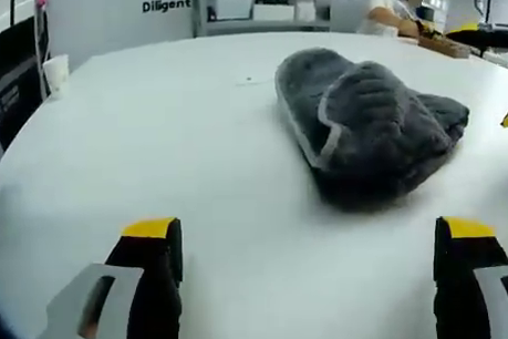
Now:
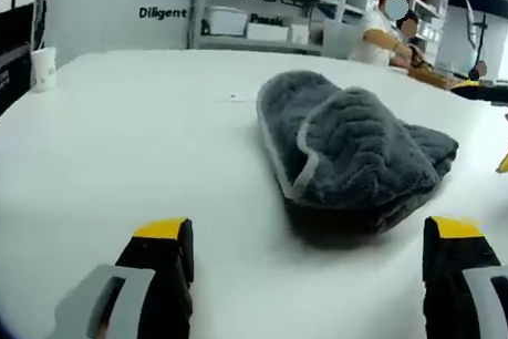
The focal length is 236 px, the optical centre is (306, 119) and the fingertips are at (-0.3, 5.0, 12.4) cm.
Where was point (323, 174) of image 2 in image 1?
[345, 143]
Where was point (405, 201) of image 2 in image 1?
[421, 165]
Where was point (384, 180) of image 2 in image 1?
[400, 145]
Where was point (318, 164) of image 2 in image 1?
[340, 134]
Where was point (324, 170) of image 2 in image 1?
[346, 139]
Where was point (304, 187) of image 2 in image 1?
[330, 157]
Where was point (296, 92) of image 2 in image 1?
[311, 69]
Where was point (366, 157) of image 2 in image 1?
[383, 126]
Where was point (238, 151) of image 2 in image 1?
[260, 131]
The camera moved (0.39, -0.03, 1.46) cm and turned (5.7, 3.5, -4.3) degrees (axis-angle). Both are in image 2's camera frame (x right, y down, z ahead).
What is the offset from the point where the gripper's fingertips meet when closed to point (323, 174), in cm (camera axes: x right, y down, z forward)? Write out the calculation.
Same point in image 1: (345, 143)
Lens distortion: small
Without the rotation = (345, 143) rotated by (-5.7, -3.5, 4.3) degrees = (328, 169)
Shift in x = 328 - 323 = 5 px, too small to triangulate
Depth by eye ~ 15.5 cm
Right of the camera = (x - centre x) * depth / focal length = (323 - 306) * 15.5 / 236 = 1.1 cm
Down from the camera = (y - centre y) * depth / focal length = (174 - 119) * 15.5 / 236 = 3.6 cm
From the fingertips = (right, down, depth) - fingertips = (1.1, 3.6, 15.5) - (-0.3, 5.0, 12.4) = (1.4, -1.4, 3.1) cm
Would closing now pinch that exact spot? no
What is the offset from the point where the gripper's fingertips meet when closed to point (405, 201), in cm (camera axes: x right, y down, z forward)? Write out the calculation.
Same point in image 1: (421, 165)
Lens distortion: too large to triangulate
Depth by eye ~ 15.7 cm
Right of the camera ~ 7.4 cm
Down from the camera ~ 6.1 cm
From the fingertips = (right, down, depth) - fingertips = (7.4, 6.1, 15.7) - (-0.3, 5.0, 12.4) = (7.7, 1.1, 3.3) cm
Would closing now pinch that exact spot? no
